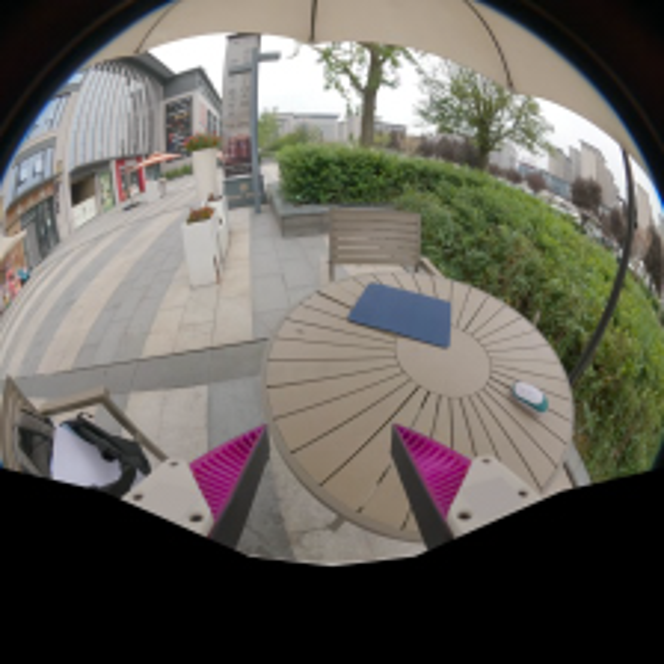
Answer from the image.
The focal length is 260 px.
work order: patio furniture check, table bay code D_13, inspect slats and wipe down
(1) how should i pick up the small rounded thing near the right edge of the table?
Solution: grip it gently across its narrow sides and lift it straight up so it doesn't slide off the edge.
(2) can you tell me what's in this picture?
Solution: it's an outdoor seating spot under an umbrella, with a round slatted table holding a flat blue item and a small rounded object, plus chairs, a hedge, planters and buildings around a paved walkway.
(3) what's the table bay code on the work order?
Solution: D_13
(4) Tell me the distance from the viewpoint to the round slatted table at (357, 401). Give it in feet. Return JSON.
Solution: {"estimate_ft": 1.5}
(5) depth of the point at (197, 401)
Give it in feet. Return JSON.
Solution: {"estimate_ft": 4.3}
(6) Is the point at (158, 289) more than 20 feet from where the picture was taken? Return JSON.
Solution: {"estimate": false}
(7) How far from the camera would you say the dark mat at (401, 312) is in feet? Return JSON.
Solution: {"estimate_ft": 2.2}
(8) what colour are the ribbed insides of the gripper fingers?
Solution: they're bright magenta.
